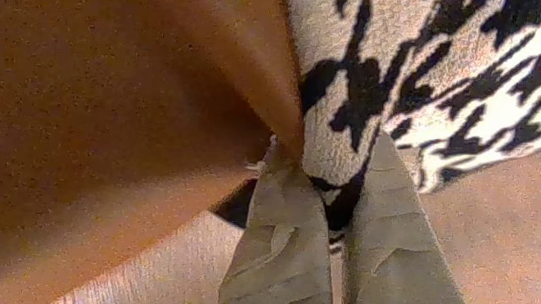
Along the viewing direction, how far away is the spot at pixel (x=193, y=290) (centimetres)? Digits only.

47.5

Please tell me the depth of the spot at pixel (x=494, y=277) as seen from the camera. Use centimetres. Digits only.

67.0

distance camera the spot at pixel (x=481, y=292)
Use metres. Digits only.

0.667

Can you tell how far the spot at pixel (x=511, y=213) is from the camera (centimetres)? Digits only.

64.8

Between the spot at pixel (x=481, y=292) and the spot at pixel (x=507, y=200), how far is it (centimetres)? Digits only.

12.2

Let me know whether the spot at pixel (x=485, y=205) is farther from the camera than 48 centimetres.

yes

